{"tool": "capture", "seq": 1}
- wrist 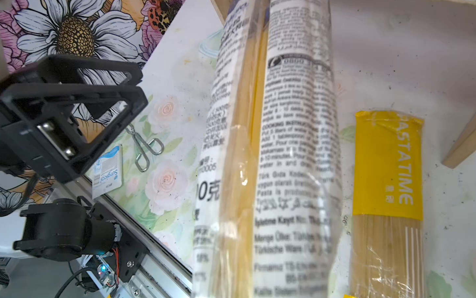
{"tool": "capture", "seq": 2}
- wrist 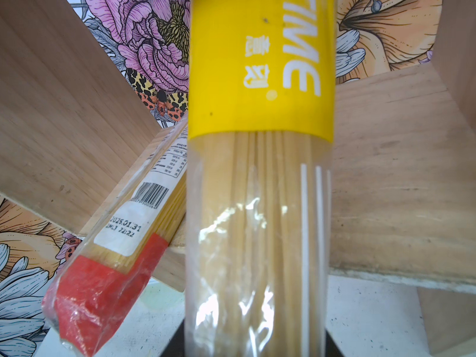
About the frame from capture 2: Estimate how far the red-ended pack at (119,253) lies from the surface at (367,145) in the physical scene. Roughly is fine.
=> 0.20 m
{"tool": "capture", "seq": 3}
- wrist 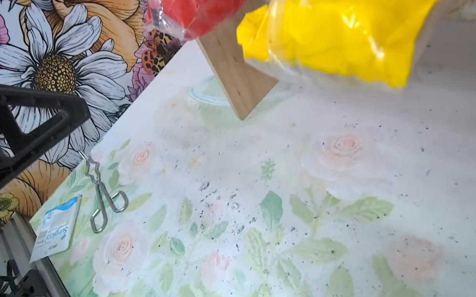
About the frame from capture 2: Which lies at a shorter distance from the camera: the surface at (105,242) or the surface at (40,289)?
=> the surface at (105,242)
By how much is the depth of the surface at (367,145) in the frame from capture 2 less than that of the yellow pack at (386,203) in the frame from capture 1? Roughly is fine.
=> 0.11 m
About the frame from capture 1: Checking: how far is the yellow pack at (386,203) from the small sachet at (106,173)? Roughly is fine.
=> 0.59 m
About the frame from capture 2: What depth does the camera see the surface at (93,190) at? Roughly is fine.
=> 0.27 m
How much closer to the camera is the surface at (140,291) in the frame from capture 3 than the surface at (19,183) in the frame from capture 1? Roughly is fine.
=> 0.26 m
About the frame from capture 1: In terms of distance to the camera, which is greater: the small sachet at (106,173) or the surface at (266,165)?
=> the small sachet at (106,173)
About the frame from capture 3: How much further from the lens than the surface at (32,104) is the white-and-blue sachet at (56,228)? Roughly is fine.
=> 0.31 m
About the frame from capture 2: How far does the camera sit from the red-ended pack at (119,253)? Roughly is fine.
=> 0.15 m
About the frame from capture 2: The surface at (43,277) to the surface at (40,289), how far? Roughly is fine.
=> 0.03 m
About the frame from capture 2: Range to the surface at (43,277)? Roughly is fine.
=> 0.55 m
